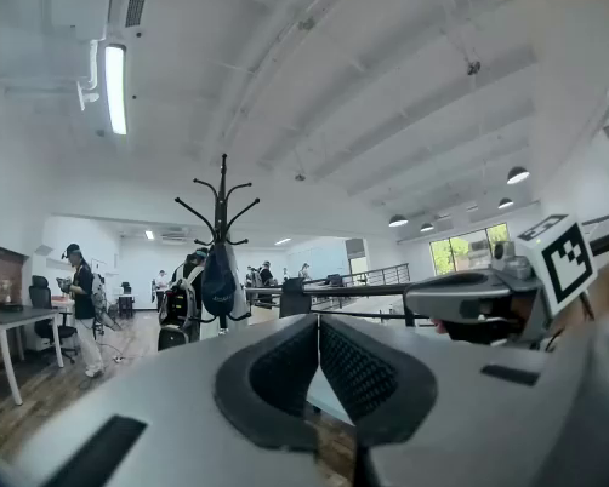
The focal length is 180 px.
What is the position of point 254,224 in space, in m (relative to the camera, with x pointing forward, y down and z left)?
(3.754, -0.383, 1.056)

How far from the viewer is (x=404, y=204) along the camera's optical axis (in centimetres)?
521.4

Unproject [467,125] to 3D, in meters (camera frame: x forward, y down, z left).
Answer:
(2.318, -2.203, -3.160)

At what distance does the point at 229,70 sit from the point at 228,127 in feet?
3.005

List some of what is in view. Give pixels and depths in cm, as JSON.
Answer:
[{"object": "coat stand", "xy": [220, 228], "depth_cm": 76.7}]

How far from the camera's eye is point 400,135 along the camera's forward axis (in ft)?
9.405

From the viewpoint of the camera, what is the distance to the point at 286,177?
4.138 metres

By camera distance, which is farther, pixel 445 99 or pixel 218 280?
pixel 445 99

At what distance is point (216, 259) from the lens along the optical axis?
660mm

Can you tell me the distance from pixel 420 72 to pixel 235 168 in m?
3.678

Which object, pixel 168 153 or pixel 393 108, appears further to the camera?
pixel 168 153

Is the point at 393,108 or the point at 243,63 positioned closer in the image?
the point at 243,63

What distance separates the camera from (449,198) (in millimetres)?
4761

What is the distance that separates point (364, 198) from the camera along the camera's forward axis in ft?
16.920

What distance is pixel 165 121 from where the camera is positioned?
2008mm

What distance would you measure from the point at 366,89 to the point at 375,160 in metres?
1.911

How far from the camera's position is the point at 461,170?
3551 millimetres

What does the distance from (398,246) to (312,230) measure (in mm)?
3440
